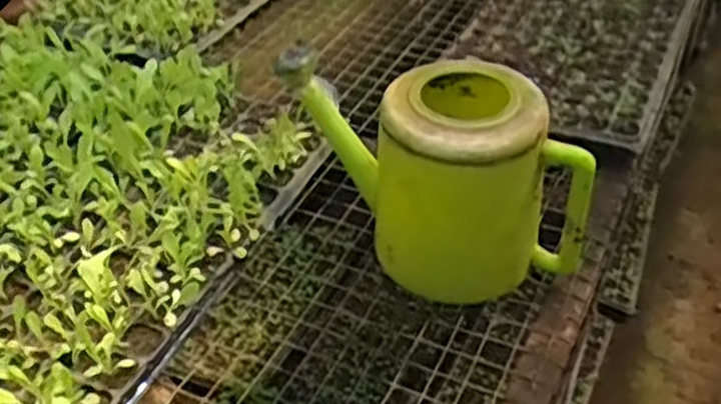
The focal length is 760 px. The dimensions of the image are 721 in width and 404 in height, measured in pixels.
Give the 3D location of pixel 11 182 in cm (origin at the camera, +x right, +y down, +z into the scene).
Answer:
(-37.5, -2.1, 81.2)

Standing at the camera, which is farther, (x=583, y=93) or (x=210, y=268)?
(x=583, y=93)

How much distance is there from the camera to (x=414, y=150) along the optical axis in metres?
0.648

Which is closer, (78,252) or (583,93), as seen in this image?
(78,252)

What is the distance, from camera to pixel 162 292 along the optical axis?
698 millimetres

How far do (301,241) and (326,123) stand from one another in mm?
1376

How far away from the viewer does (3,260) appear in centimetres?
71.4

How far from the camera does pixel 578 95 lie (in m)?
1.038

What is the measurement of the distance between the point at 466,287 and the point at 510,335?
2.36 inches

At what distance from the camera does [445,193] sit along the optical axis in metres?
0.656

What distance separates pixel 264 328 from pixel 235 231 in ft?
3.653

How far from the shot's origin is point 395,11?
1.374 m

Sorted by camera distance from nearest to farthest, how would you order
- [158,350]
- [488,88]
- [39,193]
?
1. [158,350]
2. [488,88]
3. [39,193]

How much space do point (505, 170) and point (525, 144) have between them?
0.093ft

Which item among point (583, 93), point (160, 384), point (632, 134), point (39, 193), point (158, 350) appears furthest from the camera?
point (160, 384)

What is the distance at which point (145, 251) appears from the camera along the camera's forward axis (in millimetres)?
748

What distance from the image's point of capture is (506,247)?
701 mm

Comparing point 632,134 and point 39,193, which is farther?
point 632,134

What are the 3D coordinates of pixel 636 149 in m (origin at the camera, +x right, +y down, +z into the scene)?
(0.337, -0.064, 0.922)

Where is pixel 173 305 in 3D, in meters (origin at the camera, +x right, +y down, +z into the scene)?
(-0.166, 0.092, 0.673)

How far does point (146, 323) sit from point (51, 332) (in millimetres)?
78

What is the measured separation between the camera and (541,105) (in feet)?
2.200

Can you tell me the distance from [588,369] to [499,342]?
1142 mm
